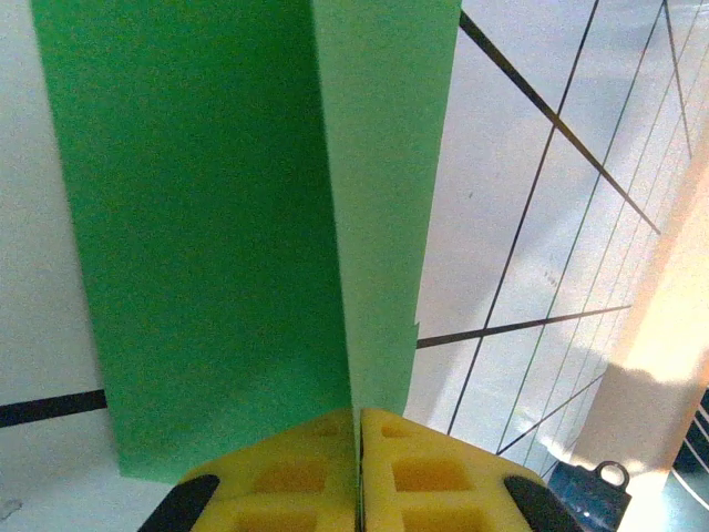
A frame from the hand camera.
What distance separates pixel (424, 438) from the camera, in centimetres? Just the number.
7.5

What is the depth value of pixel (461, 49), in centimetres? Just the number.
12.4

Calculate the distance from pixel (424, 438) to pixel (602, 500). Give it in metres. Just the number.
0.569

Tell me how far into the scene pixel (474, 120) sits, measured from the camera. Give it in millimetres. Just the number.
141

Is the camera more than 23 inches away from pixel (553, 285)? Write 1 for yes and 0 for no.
0

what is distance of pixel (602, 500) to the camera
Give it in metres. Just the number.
0.508

